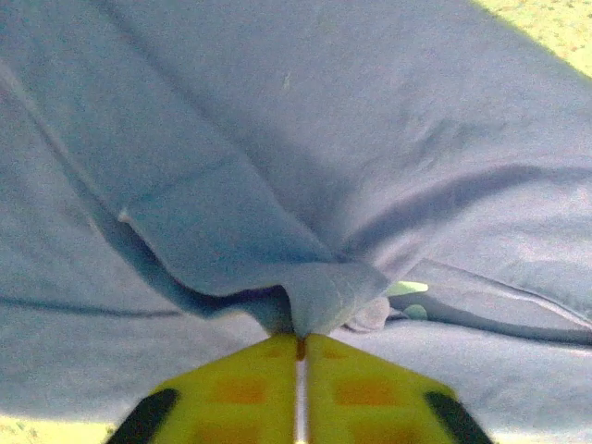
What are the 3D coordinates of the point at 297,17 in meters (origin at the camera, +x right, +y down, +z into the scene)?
(0.001, -0.079, 0.138)

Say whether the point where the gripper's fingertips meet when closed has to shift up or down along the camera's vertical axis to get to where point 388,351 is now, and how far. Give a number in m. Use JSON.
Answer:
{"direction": "down", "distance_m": 0.030}

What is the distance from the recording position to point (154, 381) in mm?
143

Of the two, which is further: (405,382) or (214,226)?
(214,226)

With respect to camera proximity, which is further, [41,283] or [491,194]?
[491,194]

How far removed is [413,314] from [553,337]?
110 millimetres

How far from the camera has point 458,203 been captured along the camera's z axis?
15.8 centimetres

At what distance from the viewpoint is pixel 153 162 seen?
4.69 inches

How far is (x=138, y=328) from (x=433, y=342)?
14.4 centimetres

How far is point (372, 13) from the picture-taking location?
0.482 ft

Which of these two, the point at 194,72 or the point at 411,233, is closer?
the point at 194,72

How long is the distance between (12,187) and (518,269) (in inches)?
8.95

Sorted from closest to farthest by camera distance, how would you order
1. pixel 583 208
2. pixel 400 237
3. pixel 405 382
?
pixel 405 382 < pixel 400 237 < pixel 583 208

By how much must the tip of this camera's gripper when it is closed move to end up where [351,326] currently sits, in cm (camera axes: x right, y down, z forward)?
(2.4, 1.3, 6.7)

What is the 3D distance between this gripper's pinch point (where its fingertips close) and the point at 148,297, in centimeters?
7.1

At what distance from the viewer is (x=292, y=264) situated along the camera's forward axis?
122 mm

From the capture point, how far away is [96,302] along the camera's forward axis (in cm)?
13.2

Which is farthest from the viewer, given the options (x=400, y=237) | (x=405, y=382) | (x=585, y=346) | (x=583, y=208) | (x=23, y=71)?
(x=585, y=346)

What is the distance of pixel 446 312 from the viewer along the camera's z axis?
188 mm

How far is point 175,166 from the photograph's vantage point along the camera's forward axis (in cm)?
12.0

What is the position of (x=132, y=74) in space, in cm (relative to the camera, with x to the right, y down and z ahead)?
(-5.4, -4.9, 11.8)

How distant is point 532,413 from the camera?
0.21m

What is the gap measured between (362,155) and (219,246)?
70mm

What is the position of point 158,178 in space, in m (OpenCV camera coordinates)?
(-0.045, -0.014, 0.119)

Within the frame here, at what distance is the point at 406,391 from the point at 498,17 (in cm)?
17.6

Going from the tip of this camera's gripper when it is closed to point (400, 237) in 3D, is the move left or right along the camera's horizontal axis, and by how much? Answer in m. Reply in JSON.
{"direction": "right", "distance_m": 0.042}

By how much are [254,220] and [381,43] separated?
0.09m
